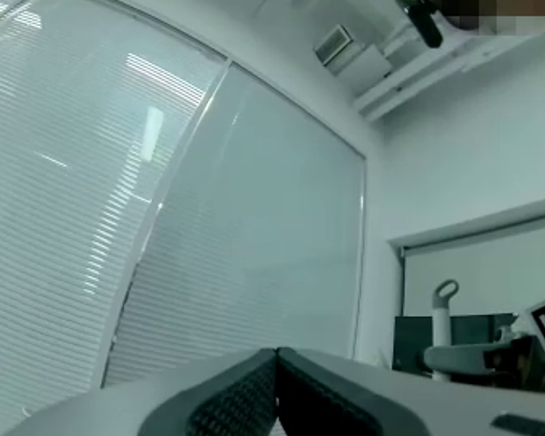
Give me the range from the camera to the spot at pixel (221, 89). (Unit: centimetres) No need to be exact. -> 115cm
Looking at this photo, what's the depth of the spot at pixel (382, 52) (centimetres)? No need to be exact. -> 159cm
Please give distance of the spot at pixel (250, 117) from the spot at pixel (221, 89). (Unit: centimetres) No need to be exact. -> 20cm
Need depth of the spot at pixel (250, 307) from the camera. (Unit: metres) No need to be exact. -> 0.93m
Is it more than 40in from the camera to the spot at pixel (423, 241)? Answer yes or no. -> yes
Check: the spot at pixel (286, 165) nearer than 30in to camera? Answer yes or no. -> no
